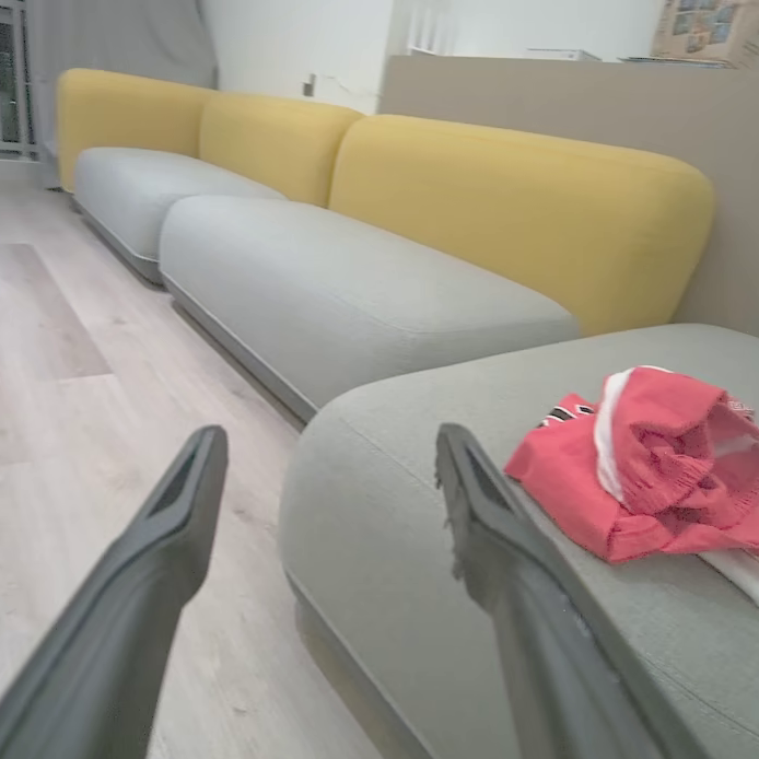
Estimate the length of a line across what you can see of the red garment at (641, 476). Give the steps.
Real size ~ 15.3 cm
Edge pixels: (636, 368), (645, 554)
Size in pixels = sqrt((645 - 636)**2 + (554 - 368)**2) = 186 px
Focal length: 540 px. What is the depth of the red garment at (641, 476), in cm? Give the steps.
Distance from the camera = focal length * real size / size in pixels = 540 * 15.3 / 186 = 44.4 cm
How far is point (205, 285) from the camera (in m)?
1.395
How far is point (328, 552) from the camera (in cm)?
57.9
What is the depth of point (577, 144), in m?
1.240
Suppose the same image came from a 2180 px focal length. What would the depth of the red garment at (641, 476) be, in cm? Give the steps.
Distance from the camera = focal length * real size / size in pixels = 2180 * 15.3 / 186 = 179.3 cm
